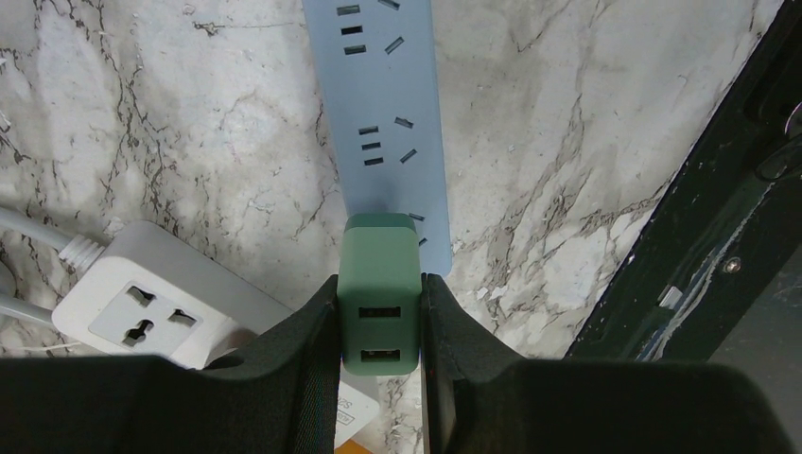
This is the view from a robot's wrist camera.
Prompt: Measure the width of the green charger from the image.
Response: about 25 millimeters

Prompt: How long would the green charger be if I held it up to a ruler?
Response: about 56 millimeters

